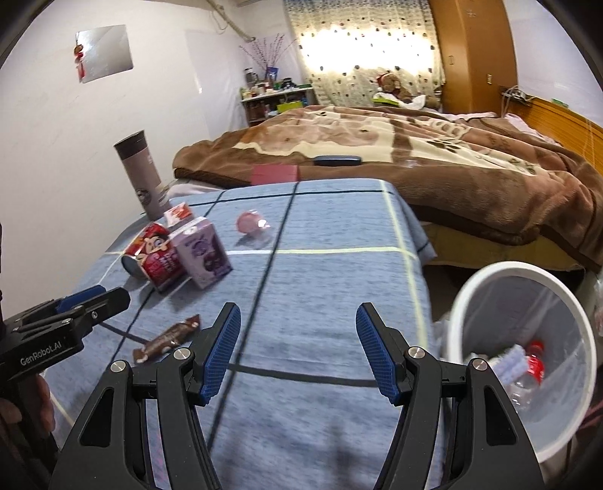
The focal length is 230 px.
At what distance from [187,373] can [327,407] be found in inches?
4.76

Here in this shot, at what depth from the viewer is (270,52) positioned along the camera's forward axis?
1.863 meters

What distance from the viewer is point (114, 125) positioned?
33.38 inches

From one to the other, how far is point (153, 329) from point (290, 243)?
0.665 ft

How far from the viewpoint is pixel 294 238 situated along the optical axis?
30.6 cm

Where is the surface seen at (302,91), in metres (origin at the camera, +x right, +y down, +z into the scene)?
(0.067, -1.570, 1.915)

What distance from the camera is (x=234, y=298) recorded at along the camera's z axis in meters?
0.243

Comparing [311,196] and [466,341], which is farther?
[311,196]

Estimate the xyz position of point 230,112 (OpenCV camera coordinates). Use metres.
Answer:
(-0.617, -1.317, 1.886)

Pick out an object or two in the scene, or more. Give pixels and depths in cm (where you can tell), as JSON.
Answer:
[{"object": "white bin", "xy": [528, 271]}, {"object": "bed", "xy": [415, 151], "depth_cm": 66.0}, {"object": "bottle", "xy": [530, 371]}]

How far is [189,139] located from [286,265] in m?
1.644

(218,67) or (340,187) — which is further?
(218,67)

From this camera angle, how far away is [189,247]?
23.1 centimetres

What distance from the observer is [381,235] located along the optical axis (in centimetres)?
27.7

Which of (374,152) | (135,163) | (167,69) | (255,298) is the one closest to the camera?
(255,298)

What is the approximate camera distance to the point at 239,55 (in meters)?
1.797

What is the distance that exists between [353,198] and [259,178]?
228 millimetres

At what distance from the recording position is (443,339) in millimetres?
165
